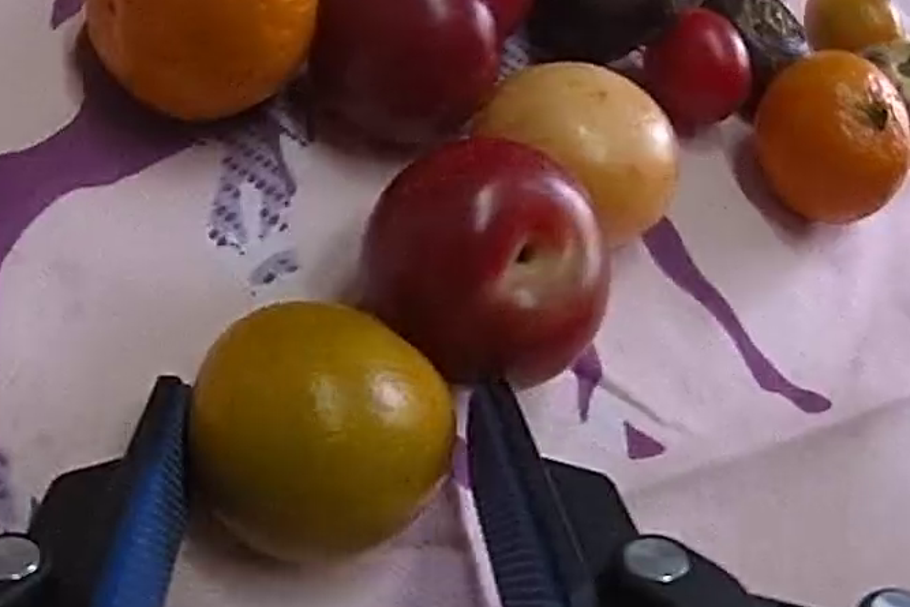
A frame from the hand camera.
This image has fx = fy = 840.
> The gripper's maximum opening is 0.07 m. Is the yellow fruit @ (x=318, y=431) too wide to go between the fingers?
no
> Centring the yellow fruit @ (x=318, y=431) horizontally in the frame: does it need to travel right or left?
right
